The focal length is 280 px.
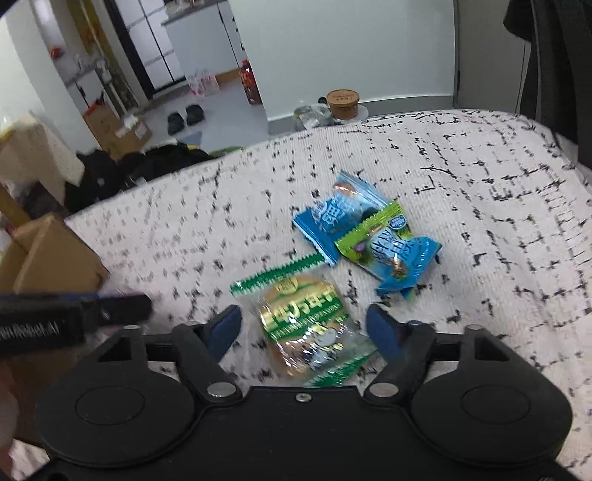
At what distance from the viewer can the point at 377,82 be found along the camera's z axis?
1055mm

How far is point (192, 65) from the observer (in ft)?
6.106

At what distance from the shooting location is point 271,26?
851 mm

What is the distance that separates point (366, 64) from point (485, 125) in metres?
1.010

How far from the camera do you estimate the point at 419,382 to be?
61mm

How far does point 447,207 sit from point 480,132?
0.428 ft

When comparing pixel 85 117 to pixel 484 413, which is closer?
pixel 484 413

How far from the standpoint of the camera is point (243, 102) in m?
1.574

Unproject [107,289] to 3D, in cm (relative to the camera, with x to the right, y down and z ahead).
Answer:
(-20.9, 4.8, 23.7)

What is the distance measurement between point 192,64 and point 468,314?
2.556m

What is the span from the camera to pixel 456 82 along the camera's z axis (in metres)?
0.998

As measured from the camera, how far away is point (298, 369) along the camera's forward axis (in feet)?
0.409

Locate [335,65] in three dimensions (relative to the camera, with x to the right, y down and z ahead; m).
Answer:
(0.136, -0.764, 1.000)

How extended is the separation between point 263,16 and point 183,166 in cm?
69.2

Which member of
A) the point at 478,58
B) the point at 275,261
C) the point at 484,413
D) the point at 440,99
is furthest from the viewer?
the point at 440,99

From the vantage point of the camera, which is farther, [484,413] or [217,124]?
[217,124]

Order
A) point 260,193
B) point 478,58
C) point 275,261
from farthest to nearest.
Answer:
point 478,58 > point 260,193 > point 275,261

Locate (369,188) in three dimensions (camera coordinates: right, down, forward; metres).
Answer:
(0.046, -0.039, 0.187)

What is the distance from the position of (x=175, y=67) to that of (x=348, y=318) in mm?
3137

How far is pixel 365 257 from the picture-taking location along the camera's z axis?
0.535 feet

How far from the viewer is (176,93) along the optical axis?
2.287 metres

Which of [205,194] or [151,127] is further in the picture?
[151,127]

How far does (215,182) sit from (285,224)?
0.107 meters
